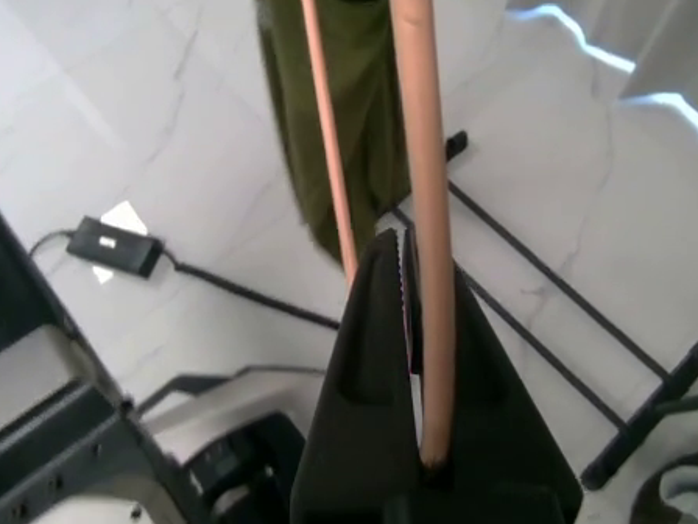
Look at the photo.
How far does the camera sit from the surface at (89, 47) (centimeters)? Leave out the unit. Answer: 143
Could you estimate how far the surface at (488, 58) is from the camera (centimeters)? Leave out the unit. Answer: 135
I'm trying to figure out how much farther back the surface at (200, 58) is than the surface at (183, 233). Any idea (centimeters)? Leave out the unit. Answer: 21
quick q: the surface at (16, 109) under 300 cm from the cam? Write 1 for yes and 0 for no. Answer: 1
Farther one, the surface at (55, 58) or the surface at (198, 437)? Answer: surface at (55, 58)
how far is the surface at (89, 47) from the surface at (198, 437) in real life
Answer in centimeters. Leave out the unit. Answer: 120
